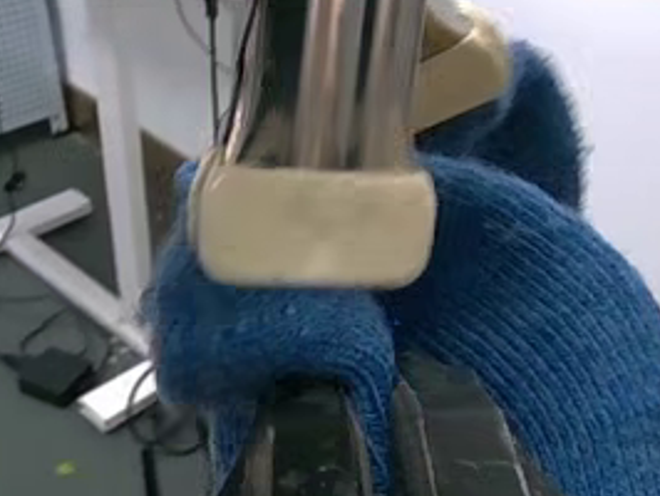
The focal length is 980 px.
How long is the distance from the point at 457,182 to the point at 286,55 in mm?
33

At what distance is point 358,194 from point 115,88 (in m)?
1.125

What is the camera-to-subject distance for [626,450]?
0.341ft

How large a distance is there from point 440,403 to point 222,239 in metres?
0.024

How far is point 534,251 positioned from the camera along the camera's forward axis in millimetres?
111

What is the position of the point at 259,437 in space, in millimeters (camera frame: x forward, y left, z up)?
(78, 6, -15)

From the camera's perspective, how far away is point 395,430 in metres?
0.081

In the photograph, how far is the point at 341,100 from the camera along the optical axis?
0.086 m

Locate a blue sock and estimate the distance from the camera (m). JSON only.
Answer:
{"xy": [574, 311], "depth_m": 0.111}

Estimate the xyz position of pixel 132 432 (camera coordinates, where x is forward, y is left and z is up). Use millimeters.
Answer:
(1220, 254, -238)

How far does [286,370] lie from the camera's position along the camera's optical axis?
0.284 feet

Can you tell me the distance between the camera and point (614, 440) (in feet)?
0.341

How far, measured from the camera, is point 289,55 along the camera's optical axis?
85 millimetres

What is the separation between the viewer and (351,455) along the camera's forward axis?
2.96 inches
